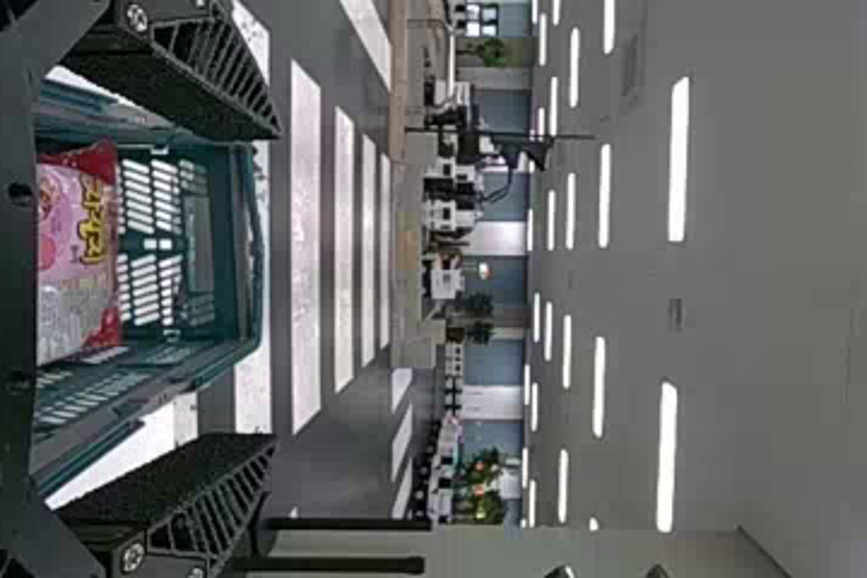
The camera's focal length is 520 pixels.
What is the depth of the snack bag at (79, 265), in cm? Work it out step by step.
Actual span ≈ 16.4 cm
Opposite edges: (78, 150), (80, 350)
Apparent span = √((80 - 78)² + (350 - 150)²) = 200 px
Depth = focal length × actual span / apparent span = 520 × 16.4 / 200 = 42.6 cm
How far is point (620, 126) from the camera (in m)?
5.895
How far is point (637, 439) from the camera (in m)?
5.066
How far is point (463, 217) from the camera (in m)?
9.968
